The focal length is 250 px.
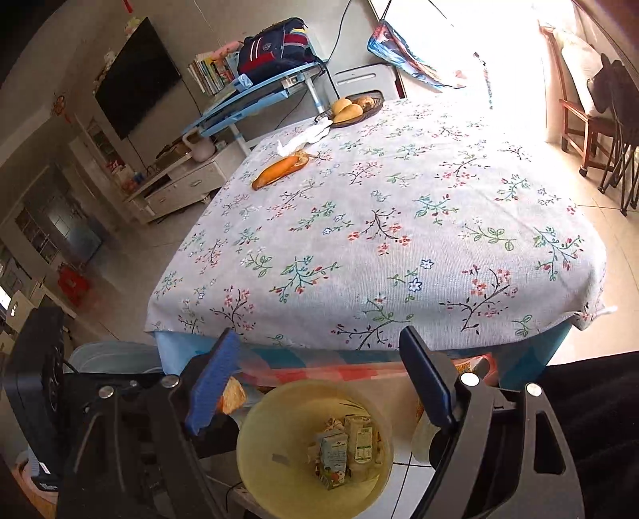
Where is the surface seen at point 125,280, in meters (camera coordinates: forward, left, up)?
(1.627, 1.667, -0.103)

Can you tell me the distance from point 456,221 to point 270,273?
0.16 metres

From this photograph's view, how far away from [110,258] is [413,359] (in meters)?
3.62

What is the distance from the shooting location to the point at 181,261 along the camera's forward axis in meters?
0.30

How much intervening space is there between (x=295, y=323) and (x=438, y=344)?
107mm

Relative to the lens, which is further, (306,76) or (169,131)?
(169,131)

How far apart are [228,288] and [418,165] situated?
0.23 metres

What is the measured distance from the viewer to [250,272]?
217 millimetres

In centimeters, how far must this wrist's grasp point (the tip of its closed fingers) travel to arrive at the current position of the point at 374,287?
5.0

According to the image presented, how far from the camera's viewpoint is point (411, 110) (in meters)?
0.36

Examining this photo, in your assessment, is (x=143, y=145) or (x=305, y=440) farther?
(x=143, y=145)

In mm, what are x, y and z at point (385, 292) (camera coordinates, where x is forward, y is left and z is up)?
(152, -42, -15)

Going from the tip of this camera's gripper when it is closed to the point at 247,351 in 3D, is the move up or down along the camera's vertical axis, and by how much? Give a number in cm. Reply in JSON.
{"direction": "down", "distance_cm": 6.9}

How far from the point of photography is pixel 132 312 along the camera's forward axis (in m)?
1.22

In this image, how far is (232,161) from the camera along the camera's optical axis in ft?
4.71

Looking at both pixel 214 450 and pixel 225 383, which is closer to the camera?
pixel 225 383

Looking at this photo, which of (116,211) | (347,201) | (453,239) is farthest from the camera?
(116,211)

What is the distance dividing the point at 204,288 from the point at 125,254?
2681mm

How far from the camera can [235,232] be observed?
285 mm

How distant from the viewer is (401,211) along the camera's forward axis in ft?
0.64

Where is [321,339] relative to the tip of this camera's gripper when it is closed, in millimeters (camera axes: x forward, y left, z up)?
(53, -1, -18)

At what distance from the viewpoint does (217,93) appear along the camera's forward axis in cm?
111.5

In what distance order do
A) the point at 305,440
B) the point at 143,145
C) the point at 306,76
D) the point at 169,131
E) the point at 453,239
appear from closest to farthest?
the point at 453,239 < the point at 305,440 < the point at 306,76 < the point at 169,131 < the point at 143,145

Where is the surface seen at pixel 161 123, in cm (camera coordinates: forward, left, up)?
(151.8, 136.6, 124.5)

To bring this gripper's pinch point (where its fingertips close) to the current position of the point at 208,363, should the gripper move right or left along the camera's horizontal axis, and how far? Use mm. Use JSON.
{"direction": "left", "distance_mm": 43}

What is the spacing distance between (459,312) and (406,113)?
0.38m

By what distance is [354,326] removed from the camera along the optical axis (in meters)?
0.17
